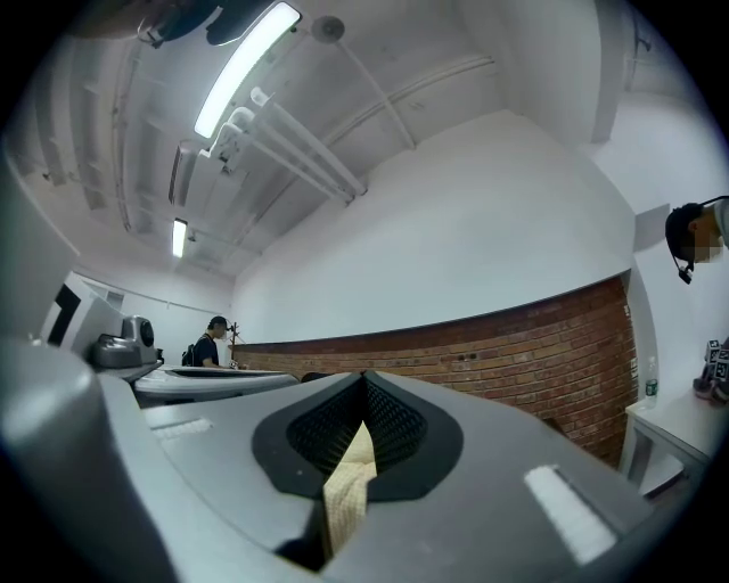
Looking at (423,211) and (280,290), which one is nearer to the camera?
(423,211)

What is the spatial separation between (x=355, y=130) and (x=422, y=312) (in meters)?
1.707

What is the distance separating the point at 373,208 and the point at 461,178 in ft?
2.579

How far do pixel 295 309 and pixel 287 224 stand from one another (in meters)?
1.362

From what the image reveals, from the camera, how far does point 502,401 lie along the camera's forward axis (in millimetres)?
719

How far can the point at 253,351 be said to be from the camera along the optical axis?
2.547 metres

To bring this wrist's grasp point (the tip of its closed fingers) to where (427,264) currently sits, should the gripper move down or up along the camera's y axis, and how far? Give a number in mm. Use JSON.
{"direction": "up", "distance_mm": 206}

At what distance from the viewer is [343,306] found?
1.414 metres

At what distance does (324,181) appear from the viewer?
1518 millimetres

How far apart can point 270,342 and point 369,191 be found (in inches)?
83.90

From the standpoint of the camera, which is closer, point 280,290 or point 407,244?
point 407,244

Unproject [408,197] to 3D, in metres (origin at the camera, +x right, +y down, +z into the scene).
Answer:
(0.365, -0.743, 1.290)

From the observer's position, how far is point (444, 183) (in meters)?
1.119

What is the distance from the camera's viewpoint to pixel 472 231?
3.083 feet

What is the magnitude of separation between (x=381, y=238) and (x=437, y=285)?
605 mm

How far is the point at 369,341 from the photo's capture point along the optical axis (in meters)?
1.335

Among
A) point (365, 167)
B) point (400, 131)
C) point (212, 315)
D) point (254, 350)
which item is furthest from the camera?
point (212, 315)

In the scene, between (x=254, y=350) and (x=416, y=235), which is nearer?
(x=416, y=235)

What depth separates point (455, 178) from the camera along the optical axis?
3.540 feet

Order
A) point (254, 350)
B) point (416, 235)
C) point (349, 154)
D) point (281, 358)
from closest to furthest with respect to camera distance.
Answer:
point (416, 235) < point (349, 154) < point (281, 358) < point (254, 350)

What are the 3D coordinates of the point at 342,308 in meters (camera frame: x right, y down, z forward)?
(-0.178, 0.165, 1.415)

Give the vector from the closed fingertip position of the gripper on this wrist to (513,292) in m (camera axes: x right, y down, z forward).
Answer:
(0.797, -0.032, 0.637)

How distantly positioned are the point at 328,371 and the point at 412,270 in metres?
1.180

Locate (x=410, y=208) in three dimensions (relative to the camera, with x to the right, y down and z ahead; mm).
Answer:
(367, -621, 1252)

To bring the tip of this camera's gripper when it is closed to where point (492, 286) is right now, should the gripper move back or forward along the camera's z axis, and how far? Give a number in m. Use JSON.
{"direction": "forward", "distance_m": 0.708}

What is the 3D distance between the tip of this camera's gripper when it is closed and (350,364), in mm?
1417

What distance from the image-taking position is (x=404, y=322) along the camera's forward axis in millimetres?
1074
